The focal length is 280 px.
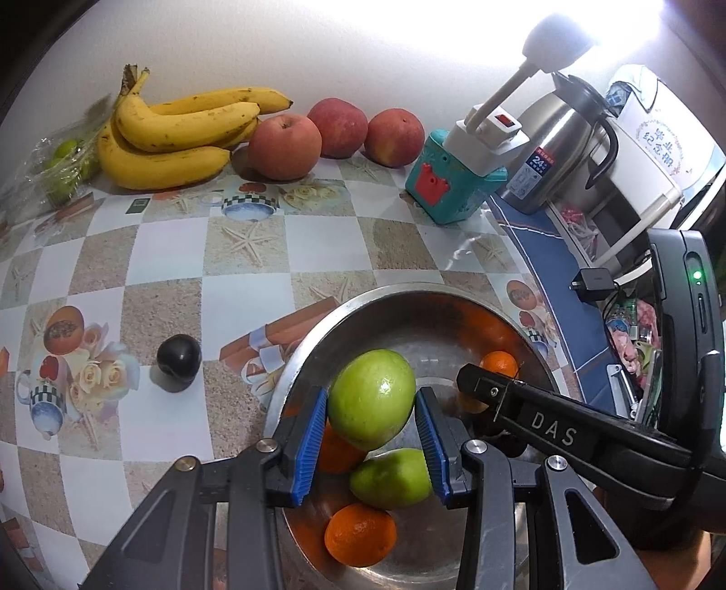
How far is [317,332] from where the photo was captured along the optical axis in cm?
15.4

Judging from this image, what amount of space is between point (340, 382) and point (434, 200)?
0.236 m

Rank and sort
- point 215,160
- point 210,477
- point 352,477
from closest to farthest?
point 210,477 < point 352,477 < point 215,160

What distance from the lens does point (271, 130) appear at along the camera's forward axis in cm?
20.0

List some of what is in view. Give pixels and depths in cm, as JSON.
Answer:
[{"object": "dark plum", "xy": [178, 357], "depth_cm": 13.0}, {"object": "white power strip", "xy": [488, 141], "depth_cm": 18.1}, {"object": "steel bowl", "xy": [363, 304], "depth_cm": 17.1}, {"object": "green fruit", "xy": [371, 400], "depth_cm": 10.9}, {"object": "steel flask", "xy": [558, 150], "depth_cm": 30.0}, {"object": "teal box", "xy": [449, 186], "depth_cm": 25.1}]

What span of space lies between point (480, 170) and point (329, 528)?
28.5 centimetres

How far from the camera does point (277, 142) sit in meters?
0.203

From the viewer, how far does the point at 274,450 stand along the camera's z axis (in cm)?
7.7

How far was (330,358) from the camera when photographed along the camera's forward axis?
0.164 metres

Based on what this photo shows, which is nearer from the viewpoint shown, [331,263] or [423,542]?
[423,542]

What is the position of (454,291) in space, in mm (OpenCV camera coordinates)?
(66, -21, 204)

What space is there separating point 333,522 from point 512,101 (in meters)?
0.596

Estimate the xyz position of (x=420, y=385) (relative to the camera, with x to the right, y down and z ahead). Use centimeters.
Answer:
(3.8, 4.7, 19.7)

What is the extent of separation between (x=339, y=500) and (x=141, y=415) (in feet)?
0.440

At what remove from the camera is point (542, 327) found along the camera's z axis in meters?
0.275

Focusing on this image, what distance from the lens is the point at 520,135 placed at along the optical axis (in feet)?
0.727

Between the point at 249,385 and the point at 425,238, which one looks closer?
the point at 249,385

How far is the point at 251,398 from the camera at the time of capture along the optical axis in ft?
0.510
